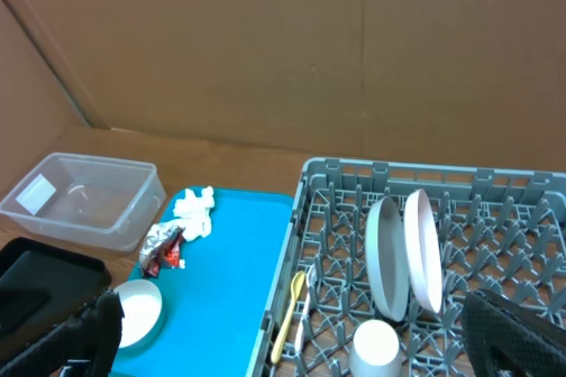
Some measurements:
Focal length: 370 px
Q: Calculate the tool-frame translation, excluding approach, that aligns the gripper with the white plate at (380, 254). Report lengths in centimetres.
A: 12.0 right, 23.8 down
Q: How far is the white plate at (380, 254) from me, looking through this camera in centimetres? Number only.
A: 50.0
